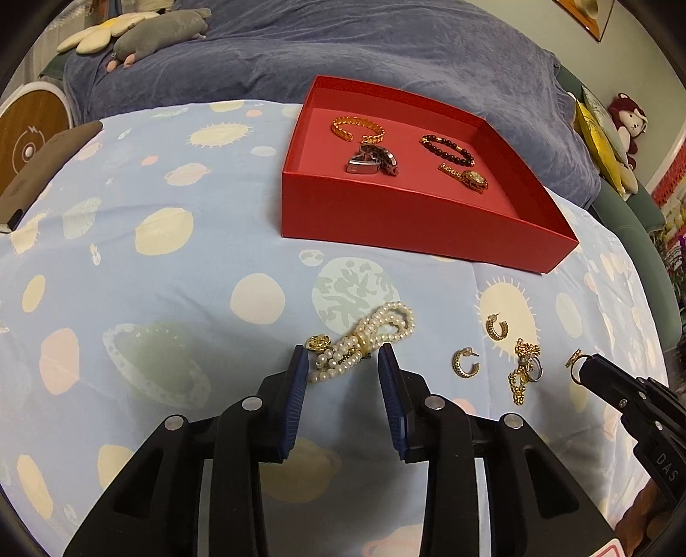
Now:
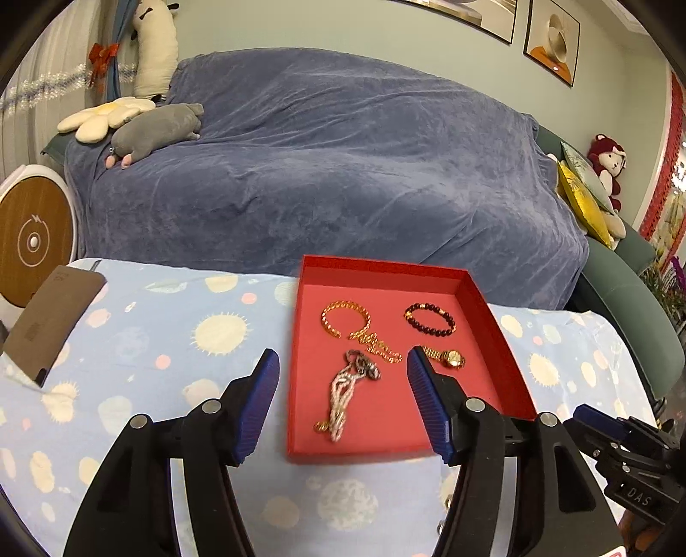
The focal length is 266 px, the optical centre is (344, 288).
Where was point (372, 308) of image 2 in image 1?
[387, 128]
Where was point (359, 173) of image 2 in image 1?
[372, 60]
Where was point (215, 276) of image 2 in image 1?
[220, 102]
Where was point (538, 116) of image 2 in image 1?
[561, 57]
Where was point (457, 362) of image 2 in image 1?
[480, 181]
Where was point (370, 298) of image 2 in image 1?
[384, 123]
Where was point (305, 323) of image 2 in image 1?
[314, 129]
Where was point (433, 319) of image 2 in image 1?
[451, 150]
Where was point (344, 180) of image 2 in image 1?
[357, 63]
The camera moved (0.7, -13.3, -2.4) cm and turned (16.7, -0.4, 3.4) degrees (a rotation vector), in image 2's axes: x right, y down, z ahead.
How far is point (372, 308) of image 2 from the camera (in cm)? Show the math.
Match in image 1: (387, 128)
Lens distortion: too large to triangulate
Estimated depth ≈ 34.7 cm
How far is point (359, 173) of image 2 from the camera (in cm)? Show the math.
Match in image 1: (372, 60)
Lens distortion: too large to triangulate
Estimated depth ≈ 74.9 cm
